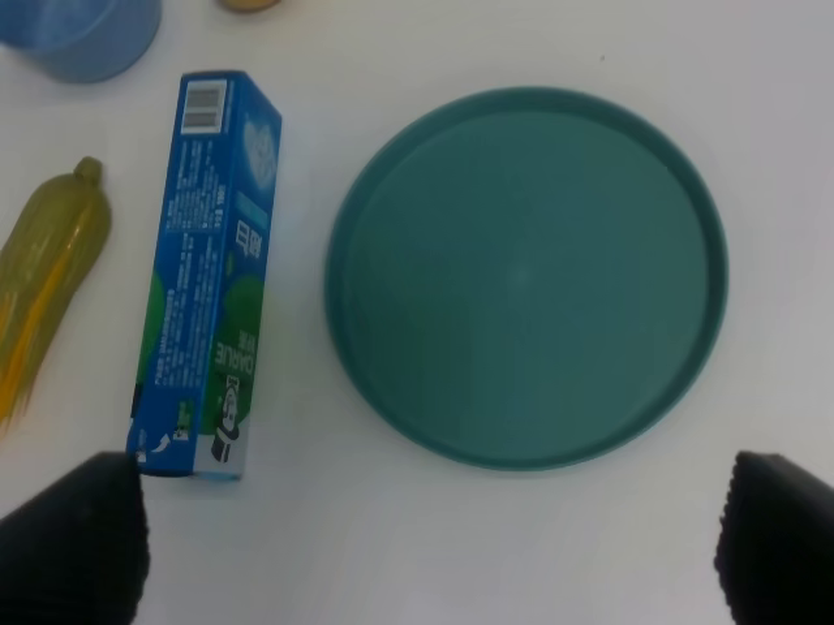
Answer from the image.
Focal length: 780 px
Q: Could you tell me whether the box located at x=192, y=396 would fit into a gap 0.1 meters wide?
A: yes
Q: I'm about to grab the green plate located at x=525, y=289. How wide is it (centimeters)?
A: Just about 22.6 centimeters.
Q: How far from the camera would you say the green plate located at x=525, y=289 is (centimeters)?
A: The green plate located at x=525, y=289 sits about 45.2 centimeters away.
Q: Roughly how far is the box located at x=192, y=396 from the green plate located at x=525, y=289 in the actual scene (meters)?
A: approx 0.195 meters
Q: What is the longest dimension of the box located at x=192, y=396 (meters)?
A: I'd say 0.235 meters.
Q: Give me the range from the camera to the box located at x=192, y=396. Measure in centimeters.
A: 42.7 centimeters, roughly.
